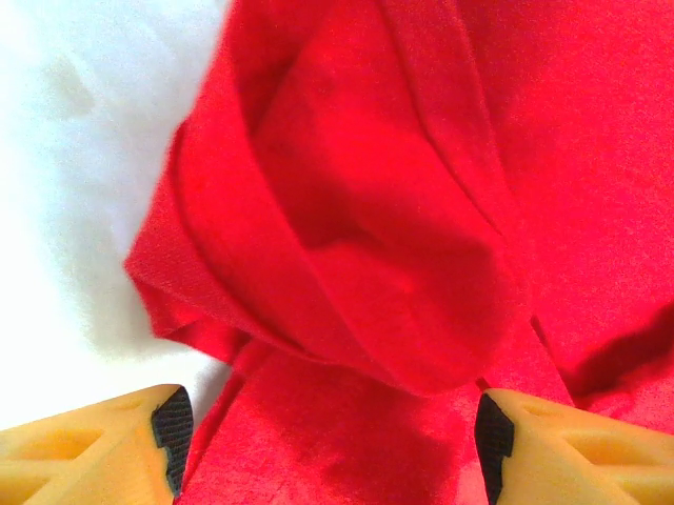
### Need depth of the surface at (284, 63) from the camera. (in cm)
~9.3 centimetres

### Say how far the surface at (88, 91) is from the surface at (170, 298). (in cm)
~4.9 centimetres

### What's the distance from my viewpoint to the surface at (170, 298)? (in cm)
~9.9 centimetres

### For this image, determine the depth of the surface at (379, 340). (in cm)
~9.1 centimetres

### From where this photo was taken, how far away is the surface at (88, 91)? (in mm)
~88 millimetres

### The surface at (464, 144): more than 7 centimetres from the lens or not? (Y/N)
Y

